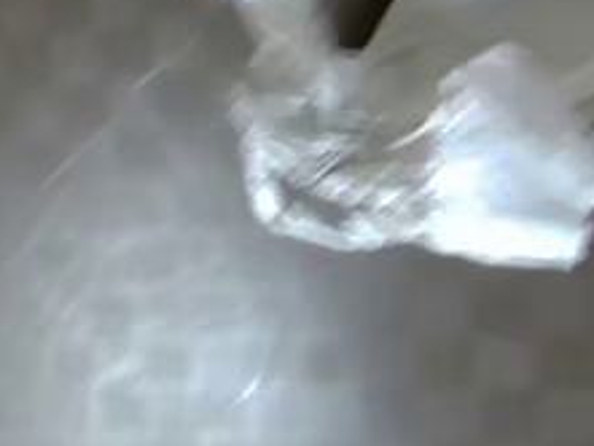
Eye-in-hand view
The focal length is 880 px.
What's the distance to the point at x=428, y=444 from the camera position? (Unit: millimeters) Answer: 203 mm
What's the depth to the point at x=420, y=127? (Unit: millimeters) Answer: 141 mm
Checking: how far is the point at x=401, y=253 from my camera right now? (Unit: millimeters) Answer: 194 mm
